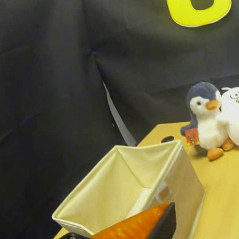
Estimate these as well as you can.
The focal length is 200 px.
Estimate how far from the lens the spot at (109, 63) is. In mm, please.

1078 mm, roughly.

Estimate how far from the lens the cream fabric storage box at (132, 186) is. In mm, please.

502 mm, roughly.

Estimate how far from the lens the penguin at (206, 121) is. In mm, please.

501 mm, roughly.

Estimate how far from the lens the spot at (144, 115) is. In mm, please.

1092 mm, roughly.

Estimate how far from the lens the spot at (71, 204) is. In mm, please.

383 mm, roughly.

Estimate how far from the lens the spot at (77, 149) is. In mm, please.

1006 mm, roughly.

